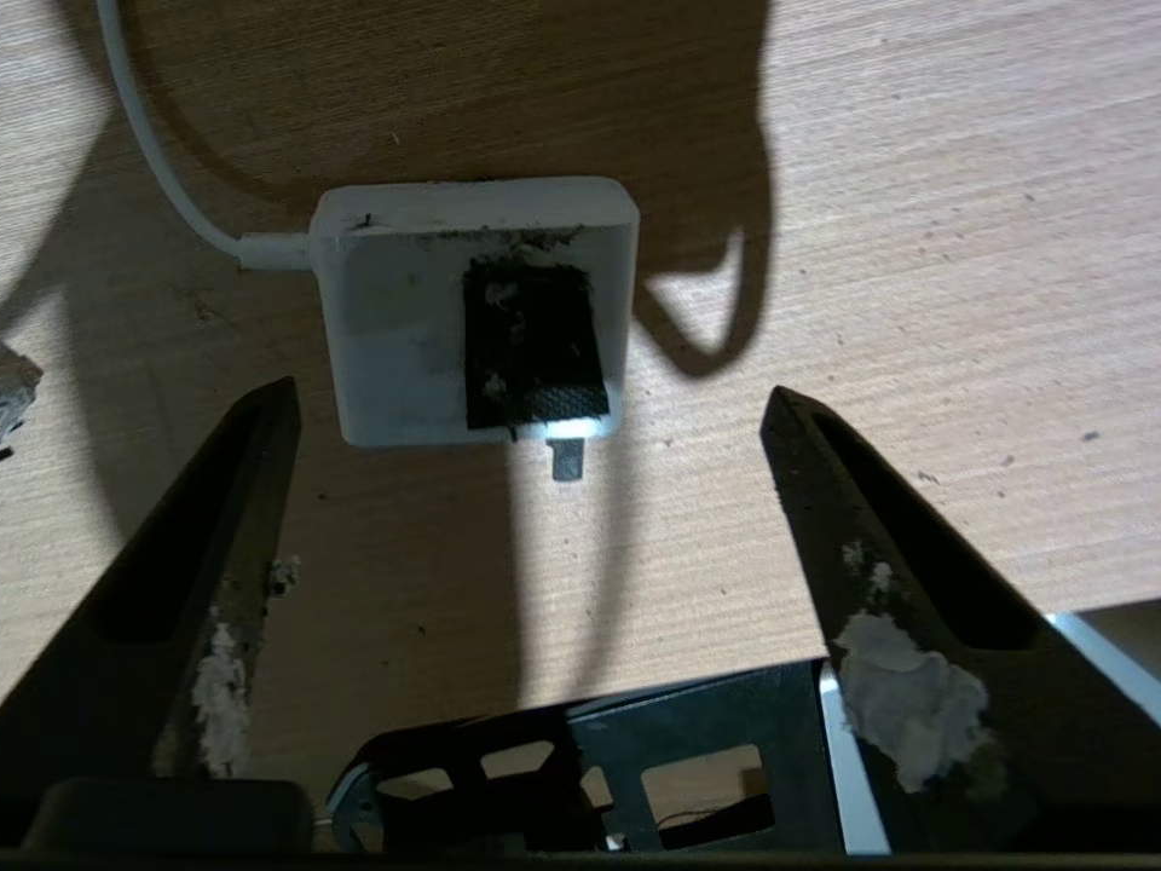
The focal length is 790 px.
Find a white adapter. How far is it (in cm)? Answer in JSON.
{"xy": [473, 274], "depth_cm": 13.5}
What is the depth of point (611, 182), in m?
0.157
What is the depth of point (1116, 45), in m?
0.156
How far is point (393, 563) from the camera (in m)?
0.216
